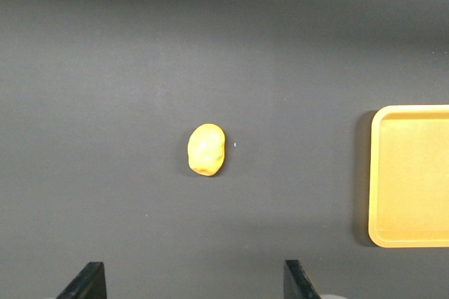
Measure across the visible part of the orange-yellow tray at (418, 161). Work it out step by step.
Real size ~ 26.0 cm
Edge pixels: (417, 106), (417, 246)
Size in the image = 246 - 106 = 140 px
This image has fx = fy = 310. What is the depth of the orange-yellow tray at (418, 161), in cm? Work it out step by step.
Depth = focal length * real size / size in the image = 310 * 26.0 / 140 = 57.6 cm
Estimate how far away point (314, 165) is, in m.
0.591
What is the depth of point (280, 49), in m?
0.573
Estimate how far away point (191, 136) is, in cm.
56.6
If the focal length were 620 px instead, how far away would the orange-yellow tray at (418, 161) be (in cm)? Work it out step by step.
Depth = focal length * real size / size in the image = 620 * 26.0 / 140 = 115.1 cm
